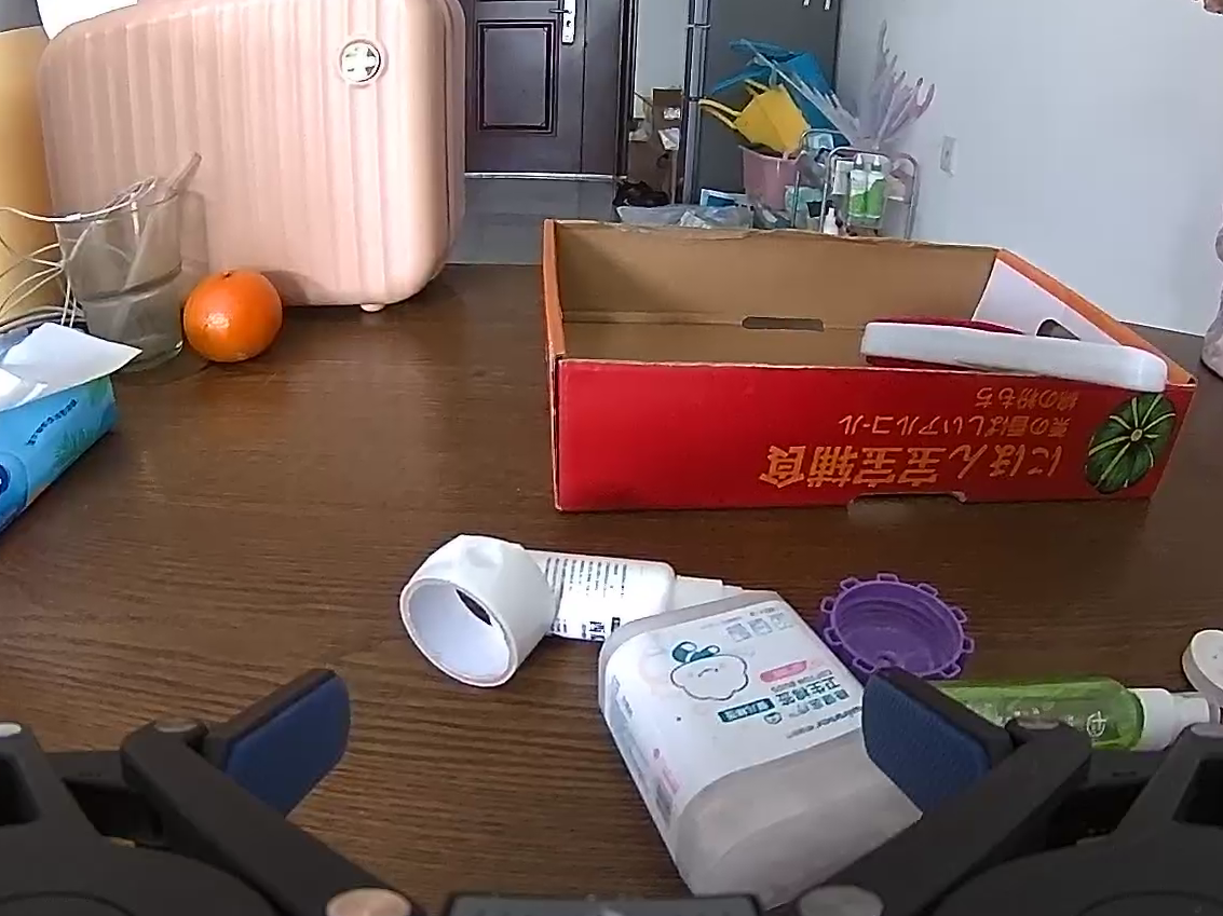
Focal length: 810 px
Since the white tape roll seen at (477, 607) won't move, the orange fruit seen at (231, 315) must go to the right in the image to meet it.
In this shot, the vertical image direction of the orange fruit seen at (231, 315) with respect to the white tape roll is up.
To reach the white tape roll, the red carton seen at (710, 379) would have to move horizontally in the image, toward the left.
